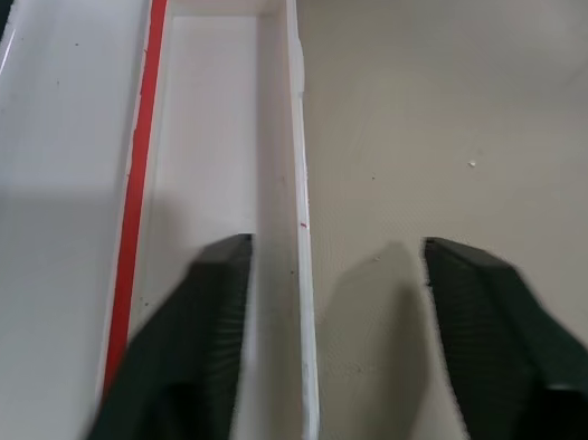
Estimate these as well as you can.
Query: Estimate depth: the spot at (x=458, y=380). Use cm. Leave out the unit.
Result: 8.3
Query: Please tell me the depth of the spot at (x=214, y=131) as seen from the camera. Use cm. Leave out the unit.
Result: 12.2
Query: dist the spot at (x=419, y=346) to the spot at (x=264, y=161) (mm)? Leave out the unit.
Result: 60
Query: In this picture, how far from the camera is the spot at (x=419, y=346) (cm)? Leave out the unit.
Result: 10.1
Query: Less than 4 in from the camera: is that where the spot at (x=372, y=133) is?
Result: No
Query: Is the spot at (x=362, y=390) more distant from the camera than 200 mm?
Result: No
